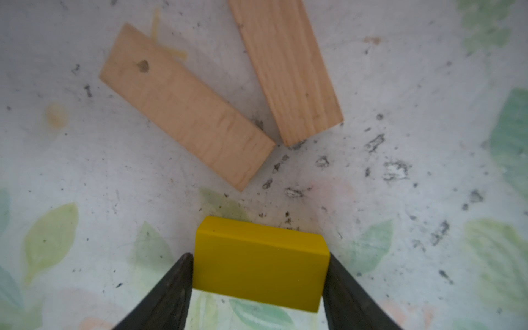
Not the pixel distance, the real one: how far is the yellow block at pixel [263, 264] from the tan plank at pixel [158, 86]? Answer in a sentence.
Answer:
The direct distance between the yellow block at pixel [263, 264] and the tan plank at pixel [158, 86] works out to 8.3 centimetres.
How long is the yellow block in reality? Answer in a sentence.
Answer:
Taking its longest dimension, the yellow block measures about 5.9 centimetres.
